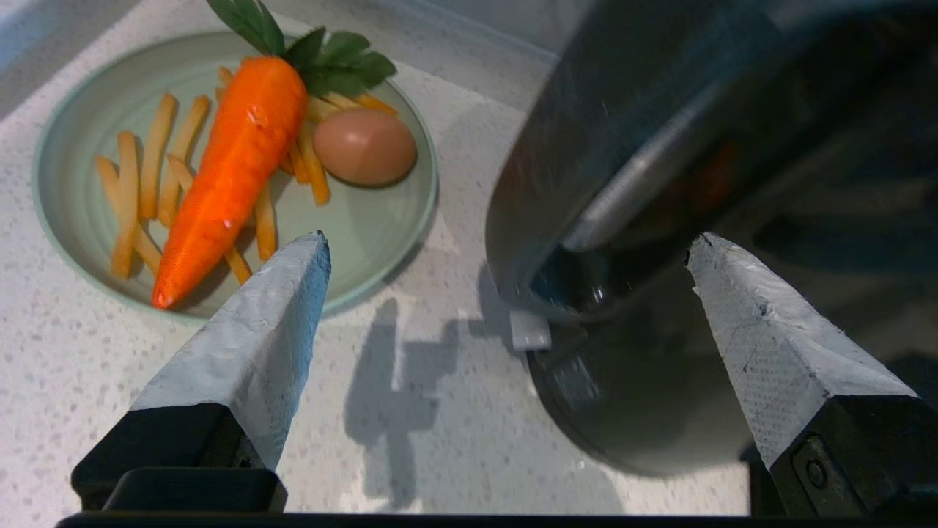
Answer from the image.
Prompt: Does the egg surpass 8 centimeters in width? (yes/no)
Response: no

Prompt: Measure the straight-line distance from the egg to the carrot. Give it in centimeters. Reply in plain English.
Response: They're about 6.8 centimeters apart.

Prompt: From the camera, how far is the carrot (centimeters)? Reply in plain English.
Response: Somewhere near 23.9 centimeters.

